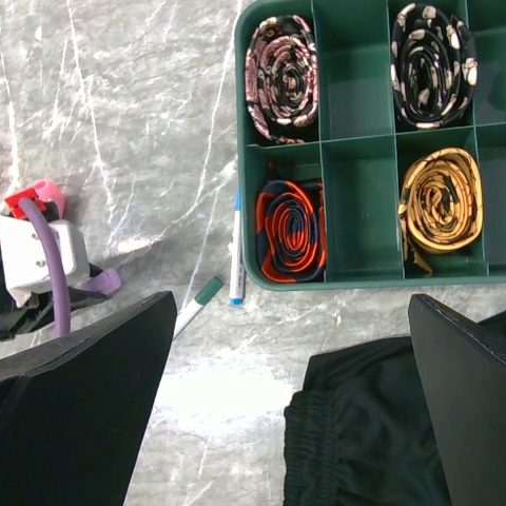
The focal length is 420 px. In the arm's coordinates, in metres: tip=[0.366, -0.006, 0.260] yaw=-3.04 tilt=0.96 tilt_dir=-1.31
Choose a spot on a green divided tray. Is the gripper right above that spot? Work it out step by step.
Green divided tray: pixel (363, 152)
Going straight down, the gripper lands at: (347, 289)
Offset right in the image ≈ 0.008 m
Offset up in the image ≈ 0.120 m
Image right, in the arm's axes = (cos(yaw), sin(yaw)) = (cos(-3.04), sin(-3.04)) = (-0.995, -0.101)
Image up, in the arm's axes = (-sin(yaw), cos(yaw)) = (0.101, -0.995)
Move = offset right × image right + offset up × image up = 0.008 × (-0.995, -0.101) + 0.120 × (0.101, -0.995) = (0.004, -0.120) m
New position = tip + move = (0.366, -0.006) + (0.004, -0.120) = (0.370, -0.126) m
Distance to move = √(0.004² + (-0.120)²) = 0.120 m
Lined up (within 0.02 m)? 0.120 ≥ 0.02, so no
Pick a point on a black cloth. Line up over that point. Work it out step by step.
Black cloth: pixel (361, 445)
Going straight down, the gripper lands at: (347, 289)
Offset right in the image ≈ 0.004 m
Offset up in the image ≈ -0.134 m
Image right, in the arm's axes = (cos(yaw), sin(yaw)) = (cos(-3.04), sin(-3.04)) = (-0.995, -0.101)
Image up, in the arm's axes = (-sin(yaw), cos(yaw)) = (0.101, -0.995)
Move = offset right × image right + offset up × image up = 0.004 × (-0.995, -0.101) + (-0.134) × (0.101, -0.995) = (-0.018, 0.133) m
New position = tip + move = (0.366, -0.006) + (-0.018, 0.133) = (0.348, 0.127) m
Distance to move = √((-0.018)² + 0.133²) = 0.134 m
Already lined up (within 0.02 m)? 0.134 ≥ 0.02, so no
